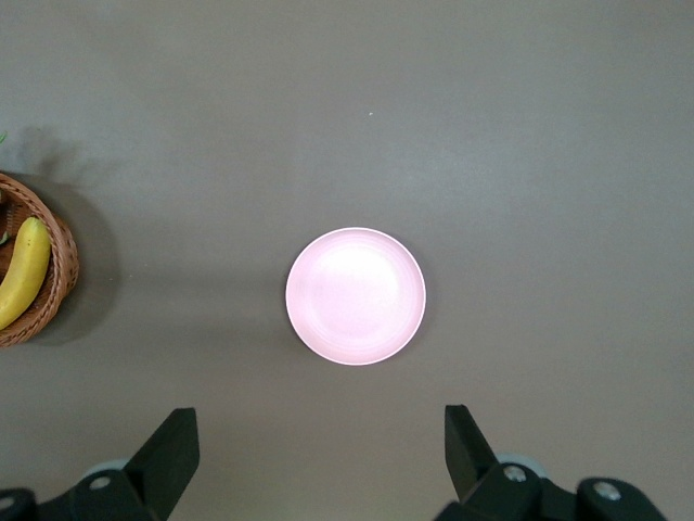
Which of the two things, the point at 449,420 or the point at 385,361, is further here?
the point at 385,361

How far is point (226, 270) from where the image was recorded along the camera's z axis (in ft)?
2.022

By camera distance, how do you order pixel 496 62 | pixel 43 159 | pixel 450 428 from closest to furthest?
pixel 450 428, pixel 496 62, pixel 43 159

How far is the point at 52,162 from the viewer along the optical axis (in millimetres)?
610

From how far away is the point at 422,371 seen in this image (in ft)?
2.031

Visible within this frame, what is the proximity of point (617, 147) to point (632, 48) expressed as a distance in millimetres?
130

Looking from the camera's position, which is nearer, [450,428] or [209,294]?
[450,428]

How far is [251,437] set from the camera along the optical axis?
64.2 cm

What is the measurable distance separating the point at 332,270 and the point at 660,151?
48.3 centimetres

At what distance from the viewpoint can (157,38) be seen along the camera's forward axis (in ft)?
1.919

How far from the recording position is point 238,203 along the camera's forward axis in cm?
60.5

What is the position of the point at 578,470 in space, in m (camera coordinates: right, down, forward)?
(0.344, 0.313, 0.625)

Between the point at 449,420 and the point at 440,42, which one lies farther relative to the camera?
the point at 440,42

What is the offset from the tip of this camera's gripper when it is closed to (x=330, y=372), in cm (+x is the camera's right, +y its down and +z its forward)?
(-1.8, 10.5, 46.2)

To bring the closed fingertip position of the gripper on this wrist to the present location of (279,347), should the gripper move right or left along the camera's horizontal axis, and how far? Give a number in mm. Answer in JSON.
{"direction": "left", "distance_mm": 94}

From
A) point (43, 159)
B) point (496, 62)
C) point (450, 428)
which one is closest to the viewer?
point (450, 428)

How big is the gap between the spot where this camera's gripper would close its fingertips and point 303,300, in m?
0.445

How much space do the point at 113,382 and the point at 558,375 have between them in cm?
67.3

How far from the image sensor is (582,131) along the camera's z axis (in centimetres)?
57.4

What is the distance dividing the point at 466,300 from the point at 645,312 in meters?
0.256

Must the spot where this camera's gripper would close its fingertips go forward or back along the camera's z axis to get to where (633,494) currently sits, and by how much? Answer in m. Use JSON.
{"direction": "back", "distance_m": 0.070}

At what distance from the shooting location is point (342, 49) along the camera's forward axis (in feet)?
1.890

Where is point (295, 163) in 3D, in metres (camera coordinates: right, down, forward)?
(-0.077, -0.140, 0.595)

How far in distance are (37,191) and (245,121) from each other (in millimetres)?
330

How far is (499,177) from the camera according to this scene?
58.5 centimetres

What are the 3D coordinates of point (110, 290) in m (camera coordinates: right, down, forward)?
(-0.360, 0.042, 0.627)

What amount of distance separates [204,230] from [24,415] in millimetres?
416
